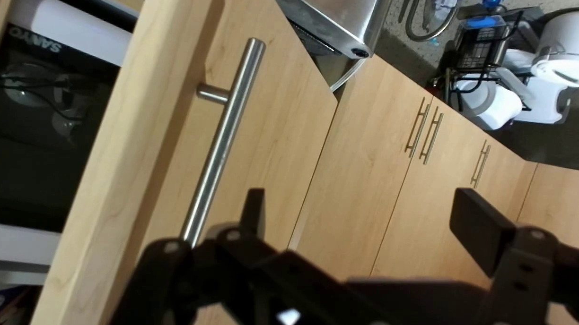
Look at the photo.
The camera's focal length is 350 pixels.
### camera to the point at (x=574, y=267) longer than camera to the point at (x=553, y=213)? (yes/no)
No.

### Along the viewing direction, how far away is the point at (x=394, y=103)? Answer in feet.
About 4.2 feet.

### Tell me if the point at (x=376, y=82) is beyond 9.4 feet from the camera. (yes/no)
No.

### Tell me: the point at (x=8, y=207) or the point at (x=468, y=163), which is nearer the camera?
The point at (x=8, y=207).

